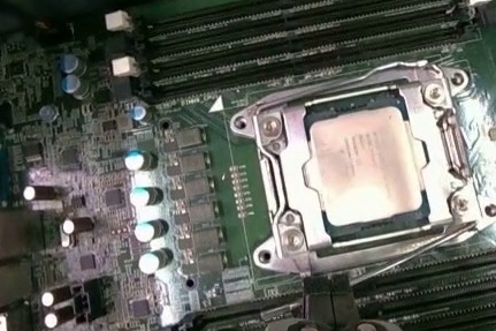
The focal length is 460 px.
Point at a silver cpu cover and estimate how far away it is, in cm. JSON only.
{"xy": [350, 166], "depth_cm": 18.3}
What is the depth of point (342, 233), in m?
0.183
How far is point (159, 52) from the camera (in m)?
0.196
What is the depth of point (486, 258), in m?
0.181
